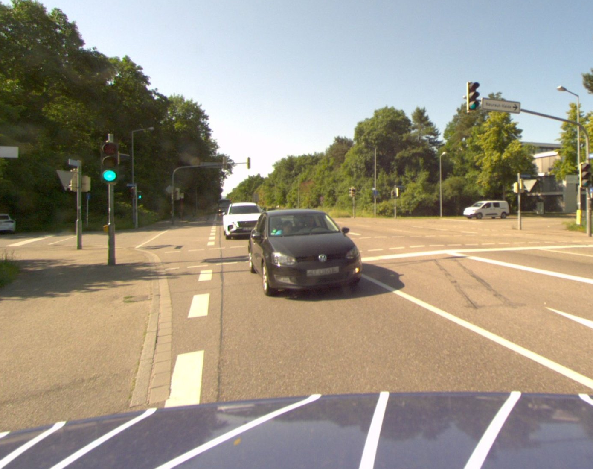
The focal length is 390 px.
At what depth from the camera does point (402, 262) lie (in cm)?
993

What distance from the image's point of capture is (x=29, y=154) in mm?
33448

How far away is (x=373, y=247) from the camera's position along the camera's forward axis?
13361mm

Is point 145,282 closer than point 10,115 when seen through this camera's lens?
Yes

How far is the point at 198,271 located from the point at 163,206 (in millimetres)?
45018

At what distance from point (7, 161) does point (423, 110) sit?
4949 centimetres

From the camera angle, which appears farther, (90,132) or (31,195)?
(90,132)

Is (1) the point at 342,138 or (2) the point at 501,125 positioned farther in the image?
(1) the point at 342,138

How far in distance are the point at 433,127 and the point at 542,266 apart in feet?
152

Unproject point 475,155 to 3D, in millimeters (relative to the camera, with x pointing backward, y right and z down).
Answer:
(-42501, 21544, -9340)

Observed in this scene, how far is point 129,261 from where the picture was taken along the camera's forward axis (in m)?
14.2

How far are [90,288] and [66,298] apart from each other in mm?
885

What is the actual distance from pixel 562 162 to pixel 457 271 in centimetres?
4557

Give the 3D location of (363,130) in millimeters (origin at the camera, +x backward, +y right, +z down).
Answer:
(-54167, 9928, -14854)

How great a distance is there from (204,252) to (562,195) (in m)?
57.2

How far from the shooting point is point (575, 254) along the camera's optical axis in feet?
33.6

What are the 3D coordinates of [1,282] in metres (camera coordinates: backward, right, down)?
(-10.47, -6.22, 0.97)

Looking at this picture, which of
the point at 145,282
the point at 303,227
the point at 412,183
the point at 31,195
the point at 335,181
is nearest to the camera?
the point at 303,227

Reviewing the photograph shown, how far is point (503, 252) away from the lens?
36.1 ft

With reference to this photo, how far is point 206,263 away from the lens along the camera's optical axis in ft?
41.1

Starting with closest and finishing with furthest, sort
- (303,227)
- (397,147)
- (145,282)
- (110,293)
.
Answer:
(303,227), (110,293), (145,282), (397,147)

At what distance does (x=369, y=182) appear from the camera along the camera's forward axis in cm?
5054

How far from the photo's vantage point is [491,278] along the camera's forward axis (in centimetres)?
732
